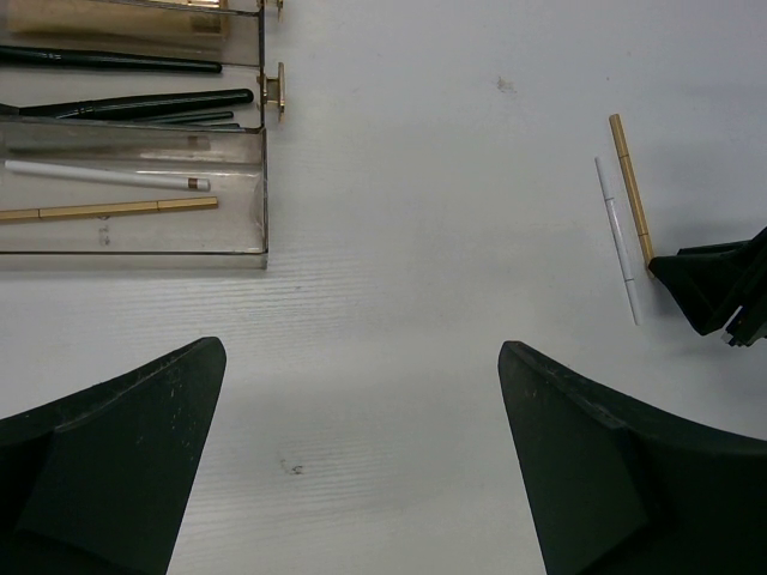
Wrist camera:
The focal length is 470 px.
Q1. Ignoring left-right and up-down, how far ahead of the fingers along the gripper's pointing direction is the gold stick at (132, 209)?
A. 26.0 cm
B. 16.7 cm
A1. B

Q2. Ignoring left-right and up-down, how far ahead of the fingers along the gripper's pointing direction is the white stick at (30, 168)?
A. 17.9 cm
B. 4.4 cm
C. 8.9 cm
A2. A

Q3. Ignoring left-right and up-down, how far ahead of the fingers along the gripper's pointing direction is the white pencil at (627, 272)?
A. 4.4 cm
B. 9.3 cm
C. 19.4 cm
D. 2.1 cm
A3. C

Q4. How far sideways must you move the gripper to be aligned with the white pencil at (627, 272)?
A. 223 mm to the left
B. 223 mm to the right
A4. B

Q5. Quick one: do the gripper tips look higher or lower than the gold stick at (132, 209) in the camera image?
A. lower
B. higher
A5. A

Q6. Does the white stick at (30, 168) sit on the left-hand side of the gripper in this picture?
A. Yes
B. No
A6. A

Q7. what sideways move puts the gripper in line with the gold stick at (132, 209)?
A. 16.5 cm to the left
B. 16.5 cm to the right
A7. A

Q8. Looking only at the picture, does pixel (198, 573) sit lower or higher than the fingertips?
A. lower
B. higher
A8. A

